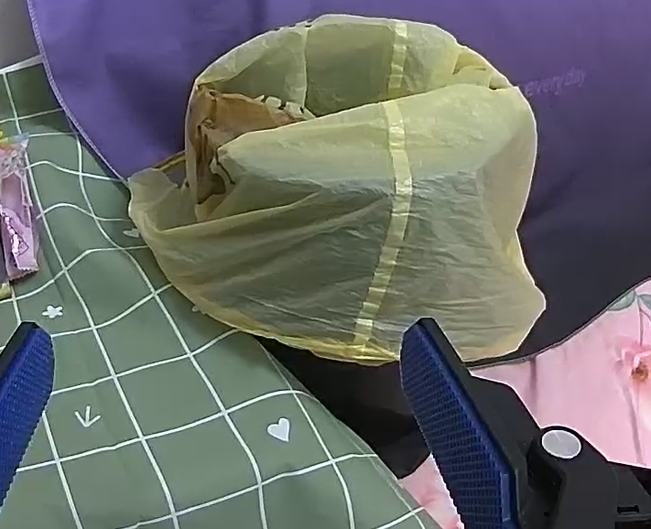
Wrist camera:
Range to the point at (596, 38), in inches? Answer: 28.6 in.
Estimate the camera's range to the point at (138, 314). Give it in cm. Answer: It's 35.0 cm away.
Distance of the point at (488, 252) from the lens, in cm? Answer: I'd estimate 30.0 cm.
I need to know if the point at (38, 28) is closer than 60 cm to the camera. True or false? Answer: True
